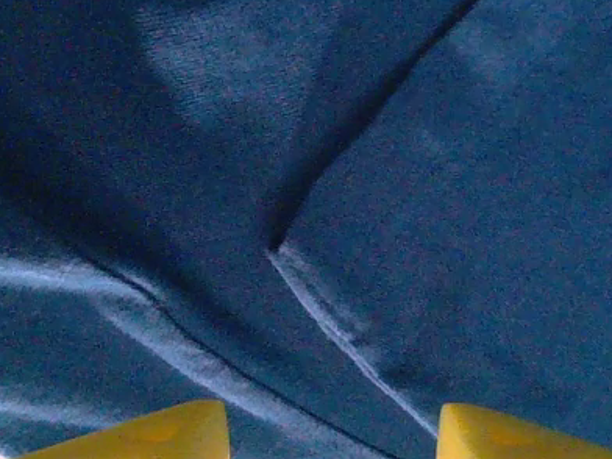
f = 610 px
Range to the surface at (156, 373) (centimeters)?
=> Around 14.6 cm.
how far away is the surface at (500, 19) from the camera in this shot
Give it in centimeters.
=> Roughly 12.2 cm from the viewpoint.
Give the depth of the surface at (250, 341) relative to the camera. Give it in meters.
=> That's 0.144 m.
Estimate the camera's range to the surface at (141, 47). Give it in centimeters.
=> It's 11.6 cm away.
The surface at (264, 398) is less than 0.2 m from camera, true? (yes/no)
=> Yes
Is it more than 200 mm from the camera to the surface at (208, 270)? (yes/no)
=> No
